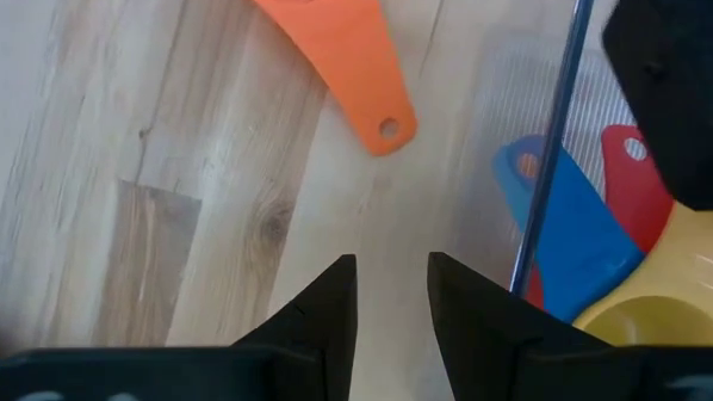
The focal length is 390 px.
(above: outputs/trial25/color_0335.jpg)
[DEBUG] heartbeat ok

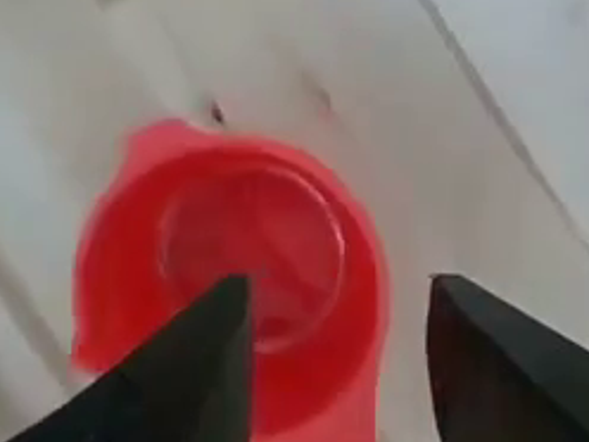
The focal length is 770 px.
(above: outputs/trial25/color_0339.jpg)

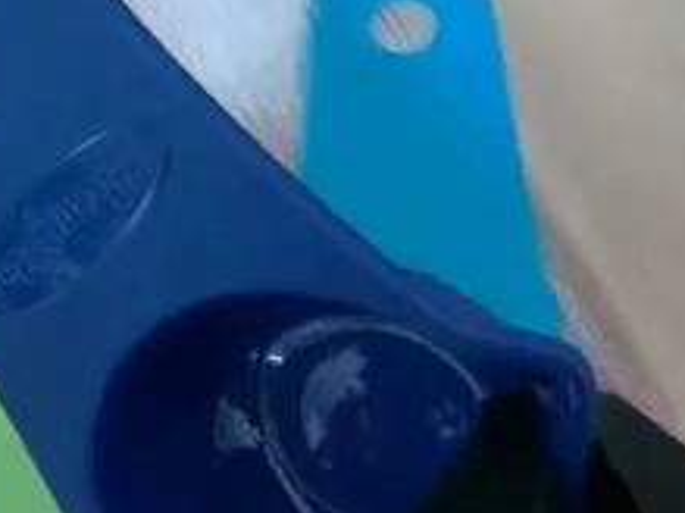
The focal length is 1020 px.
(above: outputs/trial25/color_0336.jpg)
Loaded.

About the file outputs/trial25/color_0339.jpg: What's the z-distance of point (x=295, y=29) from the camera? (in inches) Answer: 9.6
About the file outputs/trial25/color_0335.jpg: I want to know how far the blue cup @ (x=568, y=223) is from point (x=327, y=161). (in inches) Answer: 4.3
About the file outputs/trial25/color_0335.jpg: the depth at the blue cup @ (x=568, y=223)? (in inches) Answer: 5.7
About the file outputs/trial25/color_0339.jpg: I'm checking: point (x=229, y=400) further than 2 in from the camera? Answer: Yep.
